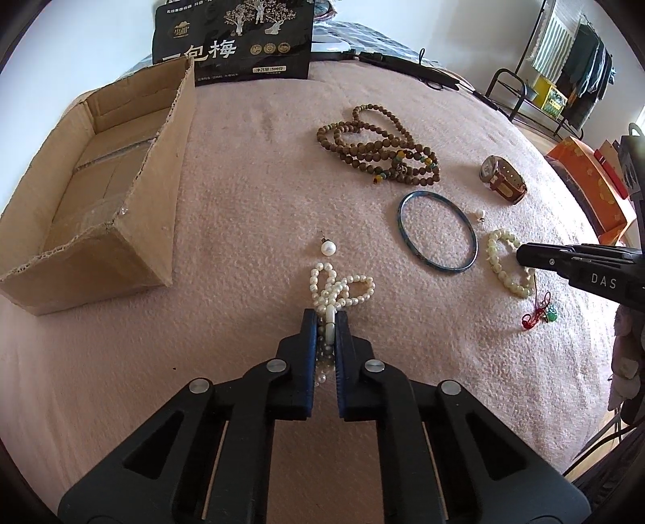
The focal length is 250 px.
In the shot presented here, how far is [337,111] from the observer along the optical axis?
238 millimetres

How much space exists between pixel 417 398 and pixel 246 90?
0.34m

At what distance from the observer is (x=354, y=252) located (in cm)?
14.8

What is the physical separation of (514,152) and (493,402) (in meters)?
0.35

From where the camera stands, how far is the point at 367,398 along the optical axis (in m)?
0.07

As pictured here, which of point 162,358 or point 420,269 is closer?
point 162,358

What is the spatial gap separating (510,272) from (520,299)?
0.02 meters

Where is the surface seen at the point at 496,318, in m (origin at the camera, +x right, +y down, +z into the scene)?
(0.118, 0.044, 0.136)

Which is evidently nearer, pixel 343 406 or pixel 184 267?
pixel 343 406

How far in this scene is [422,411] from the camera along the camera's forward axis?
0.206ft

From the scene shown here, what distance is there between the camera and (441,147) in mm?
228

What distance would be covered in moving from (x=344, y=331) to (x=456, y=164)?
0.692 ft

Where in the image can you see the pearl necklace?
[337, 284]

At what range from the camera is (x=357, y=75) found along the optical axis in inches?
12.74

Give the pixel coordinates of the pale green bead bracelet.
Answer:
(504, 262)

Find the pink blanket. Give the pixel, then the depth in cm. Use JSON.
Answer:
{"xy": [250, 181], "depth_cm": 16.8}

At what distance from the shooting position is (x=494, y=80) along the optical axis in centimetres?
119.0

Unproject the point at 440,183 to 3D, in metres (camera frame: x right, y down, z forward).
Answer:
(0.102, -0.063, 0.196)

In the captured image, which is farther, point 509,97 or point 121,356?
point 509,97

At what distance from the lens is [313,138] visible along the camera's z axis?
8.04 inches
